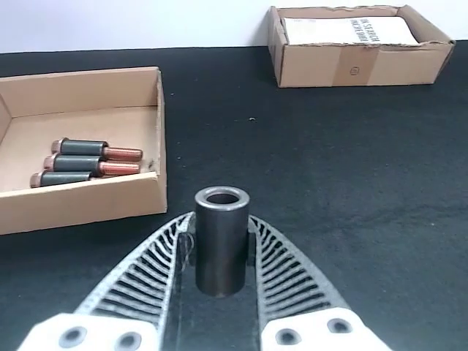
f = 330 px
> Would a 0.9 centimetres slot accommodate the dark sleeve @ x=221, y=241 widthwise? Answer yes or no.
no
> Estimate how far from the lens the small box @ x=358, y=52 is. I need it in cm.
36 centimetres
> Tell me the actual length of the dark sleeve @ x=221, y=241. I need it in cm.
4 centimetres
